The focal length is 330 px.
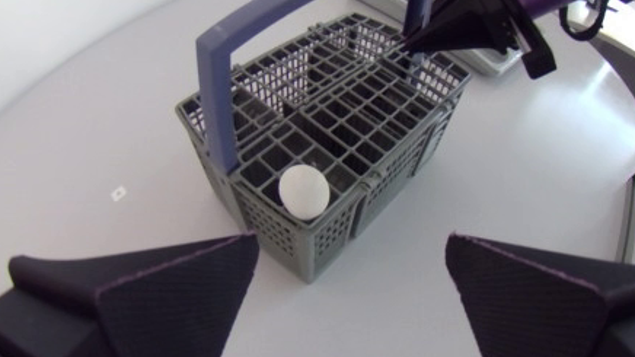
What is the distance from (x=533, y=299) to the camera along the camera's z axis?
0.057 m

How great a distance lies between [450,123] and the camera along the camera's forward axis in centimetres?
39.7

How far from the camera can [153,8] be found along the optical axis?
563 mm

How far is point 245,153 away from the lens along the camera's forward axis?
20.9cm

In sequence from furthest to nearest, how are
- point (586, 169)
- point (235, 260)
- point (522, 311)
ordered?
point (586, 169) → point (235, 260) → point (522, 311)

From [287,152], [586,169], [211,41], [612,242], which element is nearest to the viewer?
[211,41]

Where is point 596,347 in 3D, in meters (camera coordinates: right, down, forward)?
(0.047, 0.031, 0.036)

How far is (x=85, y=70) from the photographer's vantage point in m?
0.451

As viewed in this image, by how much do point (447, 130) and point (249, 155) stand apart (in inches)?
10.91

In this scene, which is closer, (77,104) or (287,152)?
(287,152)

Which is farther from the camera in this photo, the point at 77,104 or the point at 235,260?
the point at 77,104

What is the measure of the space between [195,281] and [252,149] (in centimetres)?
14.8

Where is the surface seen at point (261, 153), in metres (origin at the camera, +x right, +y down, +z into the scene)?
(-0.036, -0.015, 0.208)

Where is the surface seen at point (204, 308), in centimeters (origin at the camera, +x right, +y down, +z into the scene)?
(-2.8, 3.2, 7.4)

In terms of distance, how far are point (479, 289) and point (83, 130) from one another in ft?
1.595

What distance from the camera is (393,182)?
11.42 inches

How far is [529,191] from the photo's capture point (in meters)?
0.341

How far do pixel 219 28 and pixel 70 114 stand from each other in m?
0.416

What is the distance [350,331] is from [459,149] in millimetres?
249

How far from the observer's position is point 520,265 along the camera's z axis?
0.063 meters

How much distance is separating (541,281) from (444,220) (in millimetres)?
280

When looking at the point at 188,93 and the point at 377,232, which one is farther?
the point at 188,93

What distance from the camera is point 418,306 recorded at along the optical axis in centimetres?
27.2
